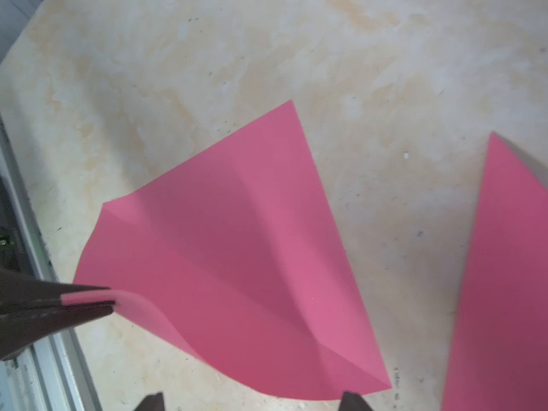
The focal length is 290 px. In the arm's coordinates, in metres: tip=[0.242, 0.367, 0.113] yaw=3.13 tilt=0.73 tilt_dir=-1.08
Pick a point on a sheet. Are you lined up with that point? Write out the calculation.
Sheet: pixel (240, 274)
Where the gripper would land if lowered straight down: (315, 344)
Error right in the image: about -0.053 m
Error up in the image: about 0.041 m
Image right, in the arm's axes = (cos(yaw), sin(yaw)) = (cos(3.13), sin(3.13)) = (-1.000, 0.012)
Image up, in the arm's axes = (-sin(yaw), cos(yaw)) = (-0.012, -1.000)
Move = error right * image right + error up * image up = -0.053 * (-1.000, 0.012) + 0.041 * (-0.012, -1.000) = (0.053, -0.042) m
Goal = tip + move = (0.242, 0.367) + (0.053, -0.042) = (0.295, 0.325) m
Distance to move = sqrt(0.053^2 + (-0.042)^2) = 0.068 m
Lined up (within 0.02 m)? 0.068 >= 0.02, so no
